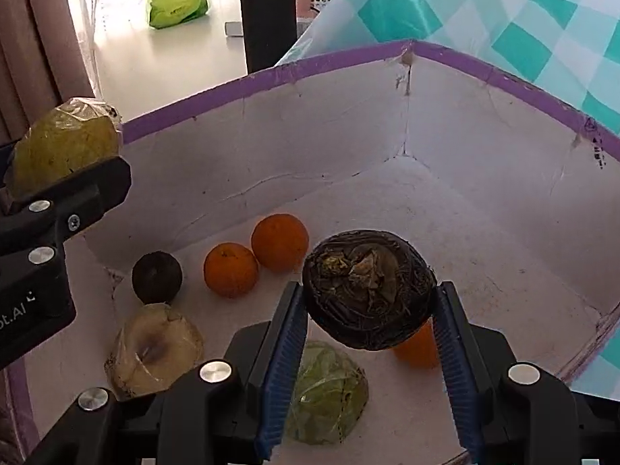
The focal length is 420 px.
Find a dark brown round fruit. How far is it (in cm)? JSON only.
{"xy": [367, 299], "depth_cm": 11.0}
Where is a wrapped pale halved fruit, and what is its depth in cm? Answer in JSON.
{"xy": [154, 349], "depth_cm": 20.4}
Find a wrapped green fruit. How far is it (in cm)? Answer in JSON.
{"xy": [330, 393], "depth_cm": 19.3}
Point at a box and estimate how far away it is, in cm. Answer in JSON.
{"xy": [502, 76], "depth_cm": 27.9}
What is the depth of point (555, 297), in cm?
26.6
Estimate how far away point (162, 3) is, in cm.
71.1
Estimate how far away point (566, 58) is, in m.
0.408
